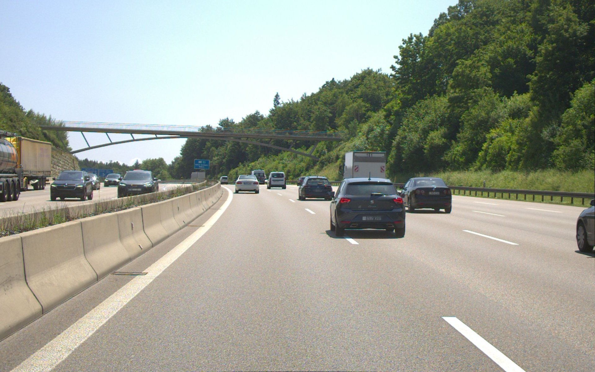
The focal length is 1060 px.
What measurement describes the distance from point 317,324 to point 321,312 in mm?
789

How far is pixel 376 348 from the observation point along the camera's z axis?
9.32 meters

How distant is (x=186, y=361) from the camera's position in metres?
8.52

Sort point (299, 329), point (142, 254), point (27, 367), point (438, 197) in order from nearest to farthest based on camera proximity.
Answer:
point (27, 367)
point (299, 329)
point (142, 254)
point (438, 197)

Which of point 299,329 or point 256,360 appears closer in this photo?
point 256,360

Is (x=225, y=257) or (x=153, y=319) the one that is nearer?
(x=153, y=319)

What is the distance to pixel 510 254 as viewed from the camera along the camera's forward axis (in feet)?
67.6

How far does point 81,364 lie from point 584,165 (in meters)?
72.5

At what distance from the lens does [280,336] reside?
9.99m

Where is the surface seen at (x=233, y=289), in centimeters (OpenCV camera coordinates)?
(-81, 139, 1386)

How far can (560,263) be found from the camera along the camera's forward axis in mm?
18628

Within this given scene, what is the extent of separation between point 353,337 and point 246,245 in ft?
40.7

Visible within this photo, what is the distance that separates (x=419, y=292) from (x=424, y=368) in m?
5.43

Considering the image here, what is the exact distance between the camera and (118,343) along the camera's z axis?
940 centimetres

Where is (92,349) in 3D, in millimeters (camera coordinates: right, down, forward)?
(-1739, 1421, 9098)

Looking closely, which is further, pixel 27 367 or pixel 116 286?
pixel 116 286

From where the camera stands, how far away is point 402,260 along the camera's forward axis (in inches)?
741

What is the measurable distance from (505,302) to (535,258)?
702 centimetres

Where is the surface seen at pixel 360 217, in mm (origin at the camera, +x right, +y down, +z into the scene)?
(1480, 786, 24068)

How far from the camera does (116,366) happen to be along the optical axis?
26.8 feet

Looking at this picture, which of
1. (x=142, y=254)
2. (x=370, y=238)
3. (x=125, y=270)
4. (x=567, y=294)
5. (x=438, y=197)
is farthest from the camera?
(x=438, y=197)

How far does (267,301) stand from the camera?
12.6 metres

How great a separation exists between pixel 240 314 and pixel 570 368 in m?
4.10
